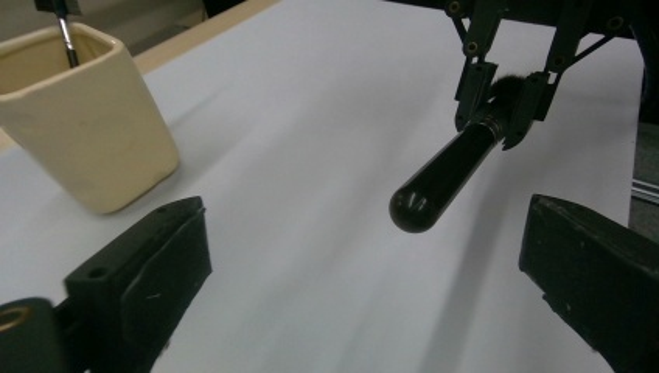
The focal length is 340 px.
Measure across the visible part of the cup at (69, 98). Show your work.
Real size ≈ 13.3 cm
Endpoints: (36, 32), (123, 206)
Size in the image = √((123 - 36)² + (206 - 32)²) = 195 px
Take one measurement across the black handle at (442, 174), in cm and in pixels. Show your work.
Real size ≈ 1.5 cm
Endpoints: (429, 161), (457, 190)
Size in the image = √((457 - 429)² + (190 - 161)²) = 40 px
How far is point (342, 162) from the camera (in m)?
0.291
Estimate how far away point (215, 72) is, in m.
0.405
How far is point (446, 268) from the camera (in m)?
0.221
